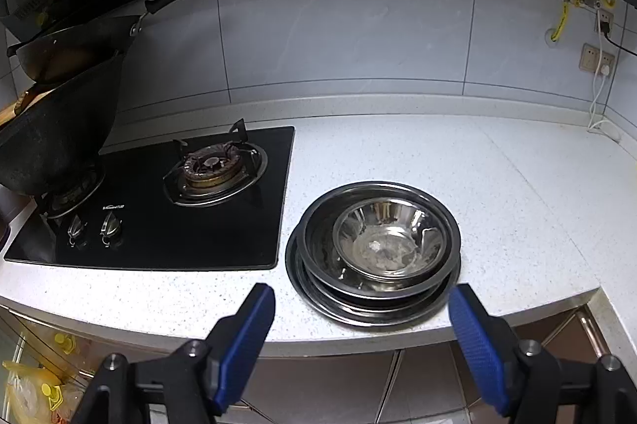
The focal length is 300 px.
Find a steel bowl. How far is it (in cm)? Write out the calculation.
Pixel: (318, 253)
Opposite edges: (298, 238), (459, 243)
Apparent size = sqrt((459 - 298)**2 + (243 - 238)**2) = 161 px
Actual size ~ 18.2 cm
Depth = focal length * actual size / apparent size = 300 * 18.2 / 161 = 33.9 cm
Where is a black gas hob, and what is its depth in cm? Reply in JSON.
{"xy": [129, 224], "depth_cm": 40.6}
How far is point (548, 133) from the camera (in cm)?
72.1
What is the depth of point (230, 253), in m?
0.377
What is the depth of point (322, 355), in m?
0.333
